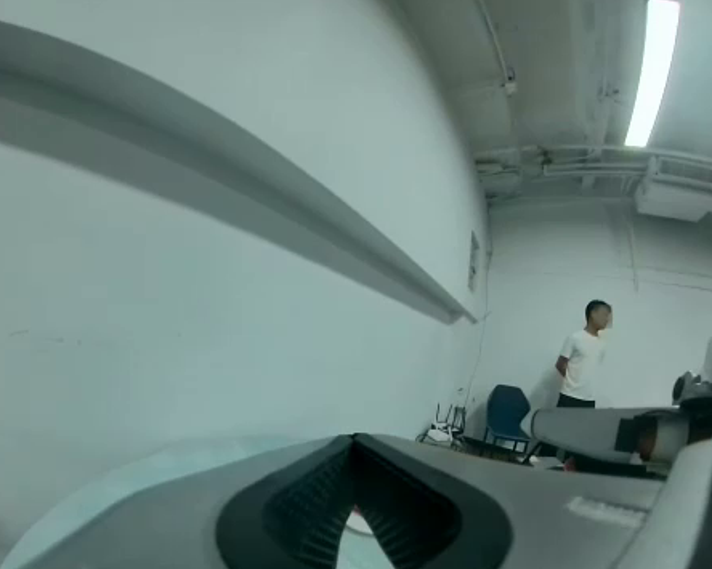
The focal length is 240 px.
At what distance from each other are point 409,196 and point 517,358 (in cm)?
245.4

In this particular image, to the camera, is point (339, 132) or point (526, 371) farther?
point (526, 371)

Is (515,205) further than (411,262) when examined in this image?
Yes

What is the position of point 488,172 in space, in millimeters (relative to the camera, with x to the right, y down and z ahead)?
(1492, -1304, 2524)

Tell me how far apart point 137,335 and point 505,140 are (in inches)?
116.99

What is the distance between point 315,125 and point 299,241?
372mm

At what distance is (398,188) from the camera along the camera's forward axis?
1059 mm

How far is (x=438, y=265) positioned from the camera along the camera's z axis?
1484mm

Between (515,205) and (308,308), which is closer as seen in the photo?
(308,308)

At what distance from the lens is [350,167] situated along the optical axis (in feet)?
2.598

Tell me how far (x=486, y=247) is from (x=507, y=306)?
77.9cm

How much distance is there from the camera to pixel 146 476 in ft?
0.936

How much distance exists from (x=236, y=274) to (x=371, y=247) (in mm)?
660

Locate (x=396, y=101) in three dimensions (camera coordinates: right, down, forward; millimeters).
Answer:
(204, -896, 1063)

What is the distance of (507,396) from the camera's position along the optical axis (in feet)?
7.407

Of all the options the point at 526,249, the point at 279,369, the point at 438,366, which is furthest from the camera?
the point at 526,249

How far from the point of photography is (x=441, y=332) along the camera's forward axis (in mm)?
2090

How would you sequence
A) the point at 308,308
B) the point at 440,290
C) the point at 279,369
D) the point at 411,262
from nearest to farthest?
1. the point at 279,369
2. the point at 308,308
3. the point at 411,262
4. the point at 440,290

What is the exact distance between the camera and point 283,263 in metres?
0.774

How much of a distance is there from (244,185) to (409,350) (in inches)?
52.64

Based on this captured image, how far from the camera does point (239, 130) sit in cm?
49.1

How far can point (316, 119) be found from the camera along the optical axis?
26.20 inches

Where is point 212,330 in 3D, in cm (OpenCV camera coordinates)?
(-38.0, 11.5, 57.0)
